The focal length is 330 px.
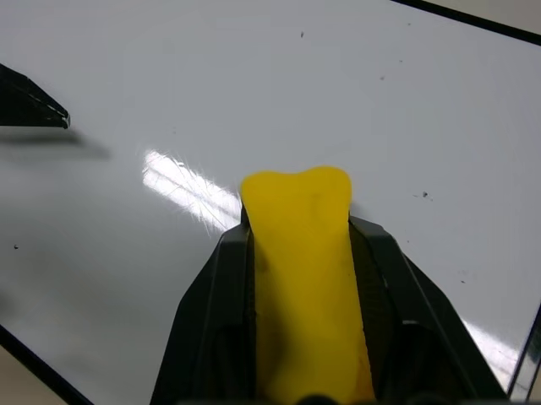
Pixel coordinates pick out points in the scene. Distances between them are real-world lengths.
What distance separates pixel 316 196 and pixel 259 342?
44 mm

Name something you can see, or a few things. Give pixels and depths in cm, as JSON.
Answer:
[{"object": "eraser", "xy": [308, 279], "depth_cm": 8.8}]

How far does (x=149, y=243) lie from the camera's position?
0.116 meters

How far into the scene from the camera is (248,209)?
98 millimetres

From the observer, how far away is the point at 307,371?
7.9 cm

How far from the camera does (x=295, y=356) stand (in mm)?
81

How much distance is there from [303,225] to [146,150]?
0.072 metres

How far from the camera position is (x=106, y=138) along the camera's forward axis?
0.133m

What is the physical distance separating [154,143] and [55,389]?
8.7 centimetres

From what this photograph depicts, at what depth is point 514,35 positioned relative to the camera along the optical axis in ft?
0.446

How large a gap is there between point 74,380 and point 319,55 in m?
0.146

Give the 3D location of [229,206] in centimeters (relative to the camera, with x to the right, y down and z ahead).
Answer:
(-1.3, 0.1, 12.0)

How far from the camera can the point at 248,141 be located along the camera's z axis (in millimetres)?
130

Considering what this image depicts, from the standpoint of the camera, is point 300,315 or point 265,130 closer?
point 300,315

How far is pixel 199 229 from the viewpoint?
118mm

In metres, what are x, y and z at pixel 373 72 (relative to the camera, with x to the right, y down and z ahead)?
(0.044, -0.053, 0.136)

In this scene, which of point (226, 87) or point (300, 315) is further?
point (226, 87)

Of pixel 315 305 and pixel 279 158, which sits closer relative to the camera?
pixel 315 305
